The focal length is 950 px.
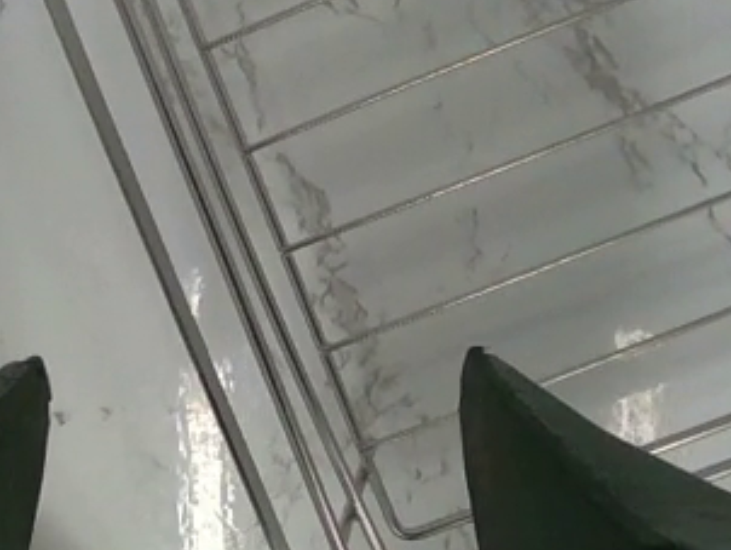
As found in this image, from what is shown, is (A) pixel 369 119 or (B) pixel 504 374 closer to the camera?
(B) pixel 504 374

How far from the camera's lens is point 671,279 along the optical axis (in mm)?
295

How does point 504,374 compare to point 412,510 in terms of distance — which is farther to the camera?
point 412,510

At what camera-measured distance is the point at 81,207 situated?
28.4cm

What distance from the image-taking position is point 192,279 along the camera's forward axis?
28.8cm

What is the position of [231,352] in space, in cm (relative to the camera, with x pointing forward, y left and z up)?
(29.0, 4.2, -2.4)

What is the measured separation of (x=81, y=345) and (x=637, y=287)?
17.0 cm

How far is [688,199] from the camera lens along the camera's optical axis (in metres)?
0.293

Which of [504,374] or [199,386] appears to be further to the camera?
[199,386]

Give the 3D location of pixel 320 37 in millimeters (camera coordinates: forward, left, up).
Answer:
(283, 14, 71)

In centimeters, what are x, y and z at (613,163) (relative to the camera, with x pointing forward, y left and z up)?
(29.1, -7.3, 3.3)

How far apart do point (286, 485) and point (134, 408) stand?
5.3 cm

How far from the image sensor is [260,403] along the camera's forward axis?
0.959ft

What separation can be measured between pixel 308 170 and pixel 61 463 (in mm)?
120

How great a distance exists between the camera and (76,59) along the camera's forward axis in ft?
0.918

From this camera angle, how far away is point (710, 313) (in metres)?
0.297

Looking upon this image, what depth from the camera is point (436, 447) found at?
297 millimetres

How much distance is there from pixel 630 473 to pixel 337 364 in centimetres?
19.7

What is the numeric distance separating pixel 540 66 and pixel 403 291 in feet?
0.257

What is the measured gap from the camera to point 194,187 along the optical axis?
0.936ft

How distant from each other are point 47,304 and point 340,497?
10.9 cm
